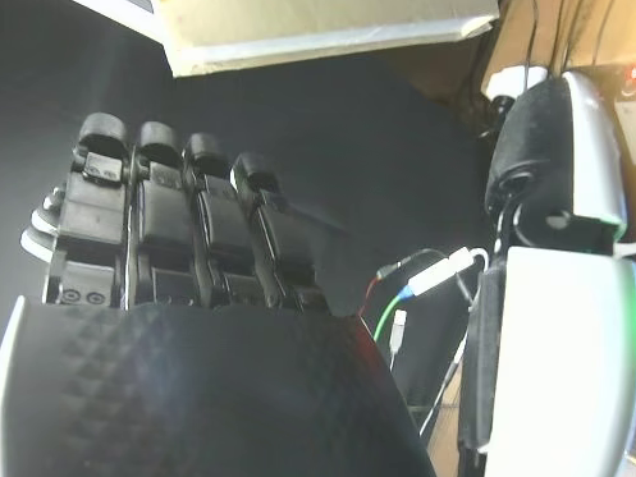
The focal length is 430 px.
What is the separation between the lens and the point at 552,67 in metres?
0.637

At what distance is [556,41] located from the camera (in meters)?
0.636

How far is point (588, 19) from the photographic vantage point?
0.593 metres

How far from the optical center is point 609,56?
0.561m

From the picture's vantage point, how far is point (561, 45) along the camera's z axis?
2.052 feet

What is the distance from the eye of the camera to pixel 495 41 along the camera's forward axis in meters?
0.742

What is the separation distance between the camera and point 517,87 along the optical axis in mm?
697
